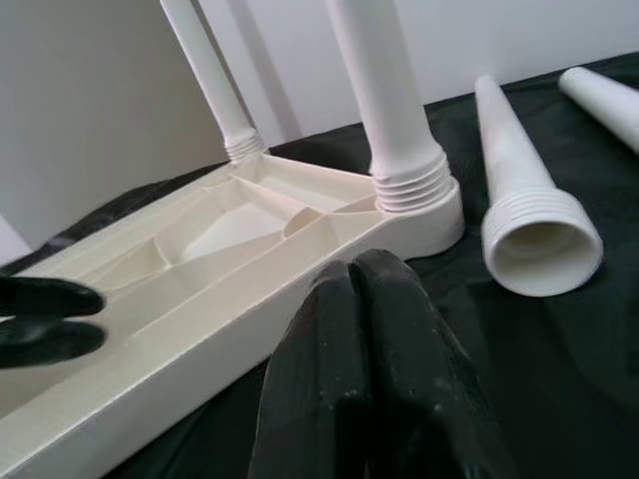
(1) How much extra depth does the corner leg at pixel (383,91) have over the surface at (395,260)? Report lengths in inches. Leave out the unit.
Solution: 4.6
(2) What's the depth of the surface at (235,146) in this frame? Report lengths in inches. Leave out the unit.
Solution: 19.7
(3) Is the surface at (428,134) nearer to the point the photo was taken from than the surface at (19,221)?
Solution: Yes
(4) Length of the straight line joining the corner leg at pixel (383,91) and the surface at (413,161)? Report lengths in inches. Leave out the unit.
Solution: 1.5
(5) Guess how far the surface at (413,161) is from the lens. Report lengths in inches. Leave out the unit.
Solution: 8.4
